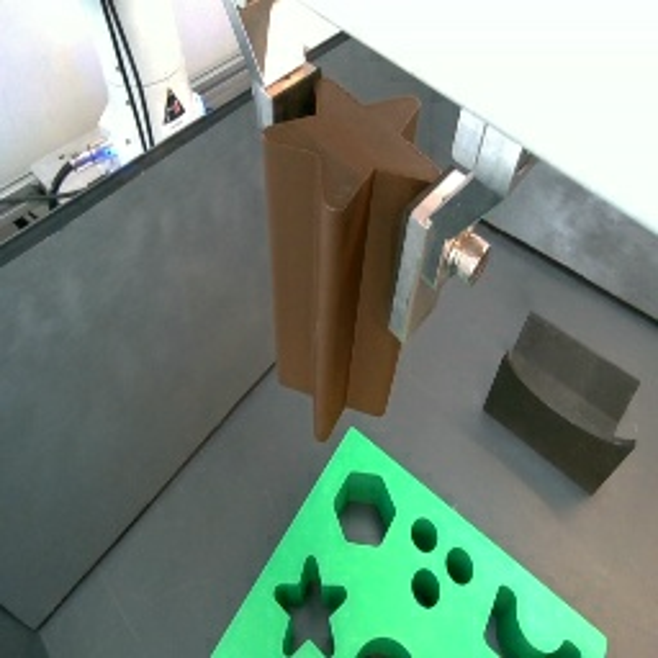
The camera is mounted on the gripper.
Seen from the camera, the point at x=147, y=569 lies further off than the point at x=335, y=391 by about 8.2 inches.
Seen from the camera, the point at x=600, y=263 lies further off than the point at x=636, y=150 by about 18.4 inches.
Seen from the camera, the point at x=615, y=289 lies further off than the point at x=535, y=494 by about 4.7 inches.
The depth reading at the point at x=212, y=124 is 17.8 inches.
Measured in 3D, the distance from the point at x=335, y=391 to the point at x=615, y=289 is 20.5 inches.
